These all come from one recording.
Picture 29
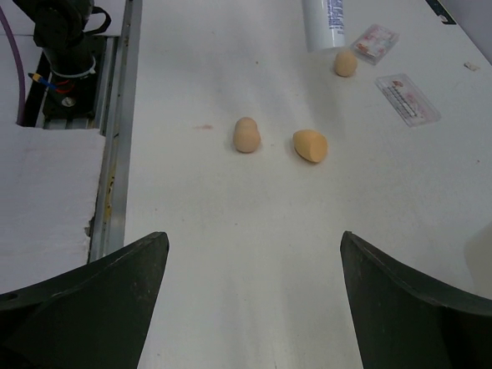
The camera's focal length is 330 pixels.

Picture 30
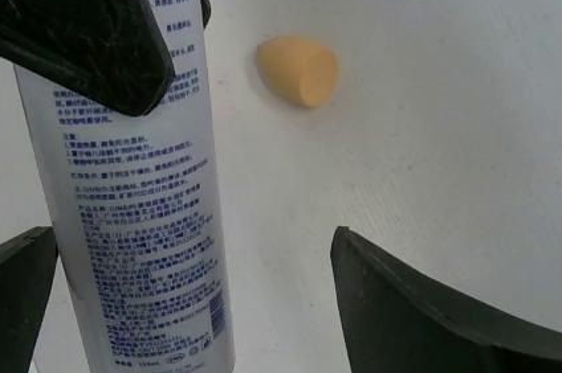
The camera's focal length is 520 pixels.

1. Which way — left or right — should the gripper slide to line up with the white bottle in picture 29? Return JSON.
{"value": "right"}
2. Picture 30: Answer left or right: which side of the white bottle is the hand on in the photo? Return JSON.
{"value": "right"}
